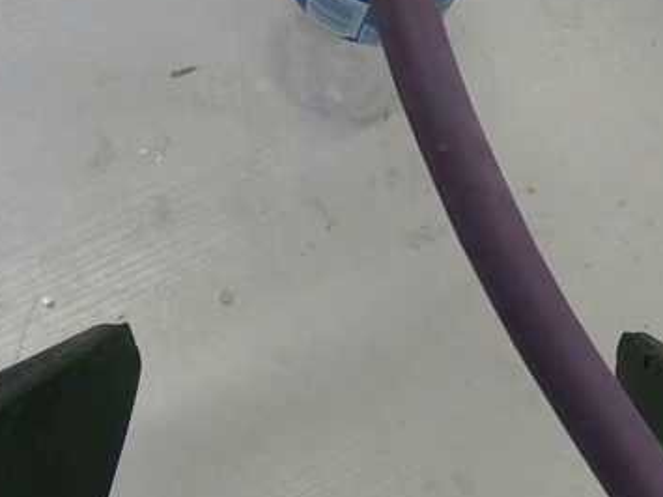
Q: Guess how far point <107, 157> is from the lens. Roughly is fine. Say it as you would aloud.
A: Three hundred eighty millimetres
Q: Need the closer of point <161, 333> and point <105, 363> to the camera.
A: Point <105, 363>
Q: What's the camera's distance to point <19, 251>? Roughly is fine. Say it as you would aloud.
A: Three hundred sixty-seven millimetres
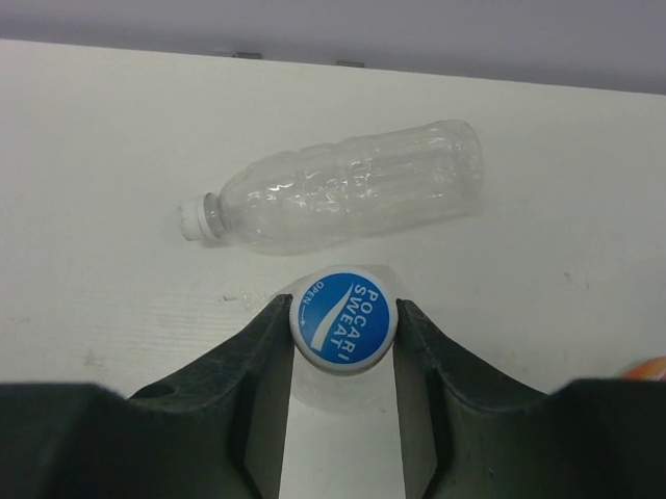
Q: Guess how far point <47, 139> is from the lens. Roughly is fine. Say it as you would aloud.
A: Three hundred seventy millimetres
Q: What's the camera's distance to point <437, 219>? Roughly is fine. Say it as you would aloud.
A: Three hundred fifty millimetres
